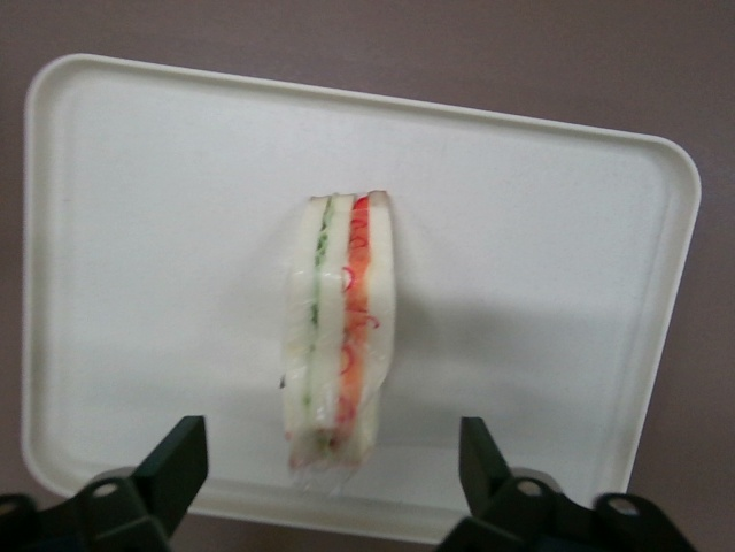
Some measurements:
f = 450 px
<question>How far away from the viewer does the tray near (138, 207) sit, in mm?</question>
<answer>It's roughly 263 mm from the lens.</answer>
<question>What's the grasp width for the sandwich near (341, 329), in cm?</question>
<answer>Close to 5.1 cm.</answer>
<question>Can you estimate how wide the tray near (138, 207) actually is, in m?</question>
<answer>Looks like 0.272 m.</answer>
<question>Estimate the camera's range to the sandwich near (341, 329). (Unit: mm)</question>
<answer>Depth: 204 mm.</answer>
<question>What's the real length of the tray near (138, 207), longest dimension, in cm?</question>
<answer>Around 38.8 cm, longest side.</answer>
